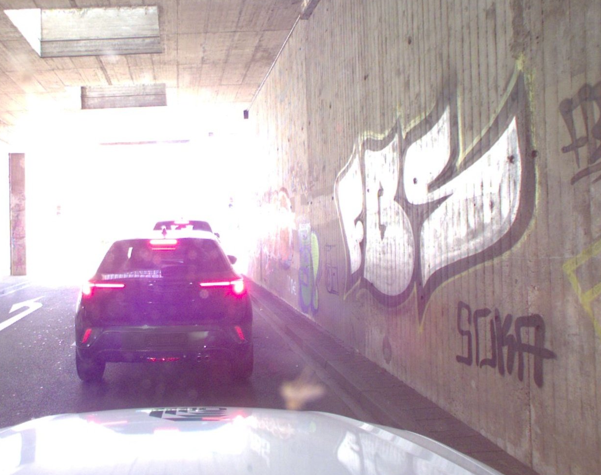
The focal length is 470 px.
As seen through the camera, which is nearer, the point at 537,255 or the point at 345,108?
the point at 537,255

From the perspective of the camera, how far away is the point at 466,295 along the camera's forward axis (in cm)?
380

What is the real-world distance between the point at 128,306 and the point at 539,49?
138 inches

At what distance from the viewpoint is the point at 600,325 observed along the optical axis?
2.76m

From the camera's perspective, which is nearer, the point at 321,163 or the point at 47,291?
the point at 321,163

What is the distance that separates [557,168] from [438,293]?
1.47 meters

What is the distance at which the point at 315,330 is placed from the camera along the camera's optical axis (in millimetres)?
6945

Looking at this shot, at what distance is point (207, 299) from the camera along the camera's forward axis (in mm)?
4363

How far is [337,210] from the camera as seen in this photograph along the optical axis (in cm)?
641

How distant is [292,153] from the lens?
8.61 m

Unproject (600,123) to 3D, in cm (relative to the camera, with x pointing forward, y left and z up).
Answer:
(273, -139, 55)

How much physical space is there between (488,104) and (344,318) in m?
3.41

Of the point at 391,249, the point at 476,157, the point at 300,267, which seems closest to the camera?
the point at 476,157

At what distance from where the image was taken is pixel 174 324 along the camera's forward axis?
4.17 metres

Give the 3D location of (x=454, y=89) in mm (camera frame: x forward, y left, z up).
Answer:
(3853, -1059, 1075)

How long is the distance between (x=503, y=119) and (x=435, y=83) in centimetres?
91

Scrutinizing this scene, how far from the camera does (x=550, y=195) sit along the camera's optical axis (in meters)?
3.04

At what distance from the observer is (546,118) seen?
3067 mm

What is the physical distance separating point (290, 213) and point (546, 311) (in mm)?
6094

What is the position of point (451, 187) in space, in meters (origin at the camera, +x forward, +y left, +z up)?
(3.94, -1.05, 0.38)

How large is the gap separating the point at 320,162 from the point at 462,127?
3.42m

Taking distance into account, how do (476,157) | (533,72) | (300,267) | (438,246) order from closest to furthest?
(533,72)
(476,157)
(438,246)
(300,267)

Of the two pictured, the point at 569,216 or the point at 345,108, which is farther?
the point at 345,108
